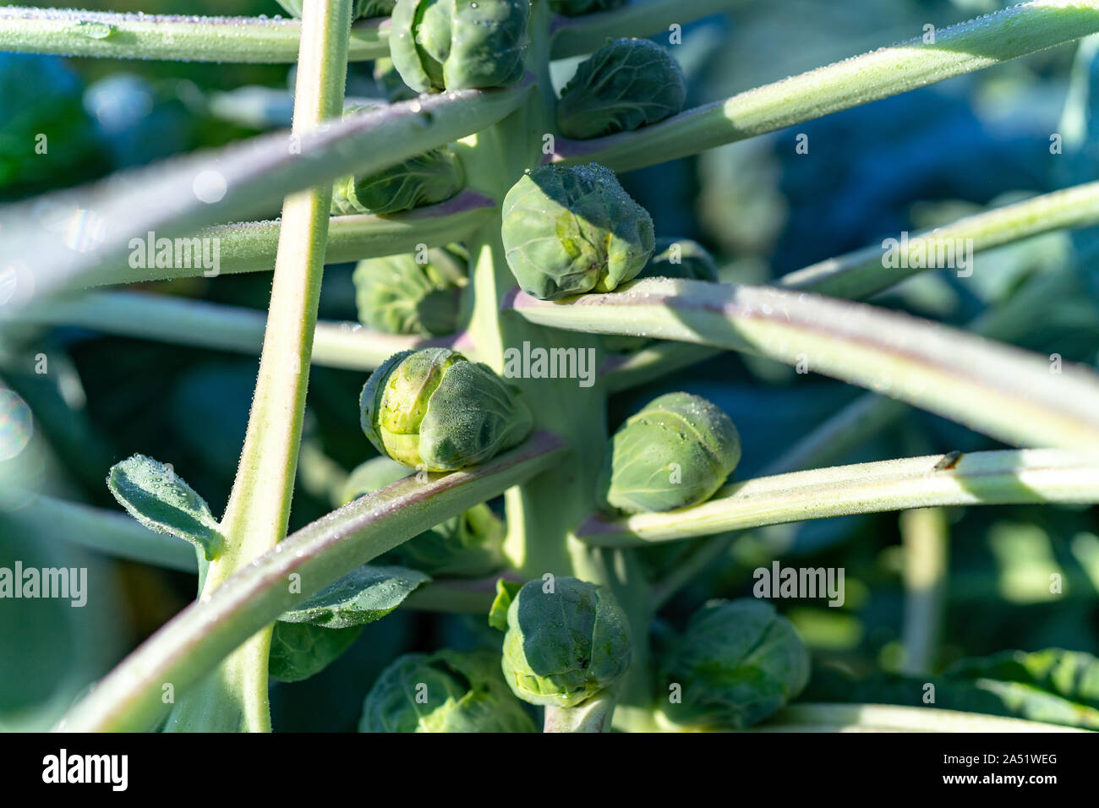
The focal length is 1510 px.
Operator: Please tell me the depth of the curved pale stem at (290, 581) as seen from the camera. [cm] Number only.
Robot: 27.2
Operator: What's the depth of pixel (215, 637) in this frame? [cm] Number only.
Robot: 26.0
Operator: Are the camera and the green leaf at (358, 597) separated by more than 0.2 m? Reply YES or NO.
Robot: YES
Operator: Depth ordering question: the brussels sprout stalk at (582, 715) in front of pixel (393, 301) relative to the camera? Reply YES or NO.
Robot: YES
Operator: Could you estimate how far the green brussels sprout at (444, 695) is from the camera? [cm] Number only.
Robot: 35.0
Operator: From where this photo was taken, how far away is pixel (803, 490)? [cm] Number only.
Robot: 31.7
